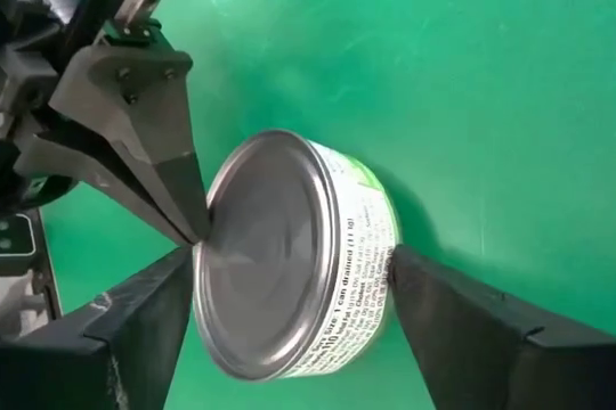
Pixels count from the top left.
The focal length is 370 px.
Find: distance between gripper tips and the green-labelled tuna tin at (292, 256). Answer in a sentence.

The gap from the gripper tips to the green-labelled tuna tin is around 0.005 m.

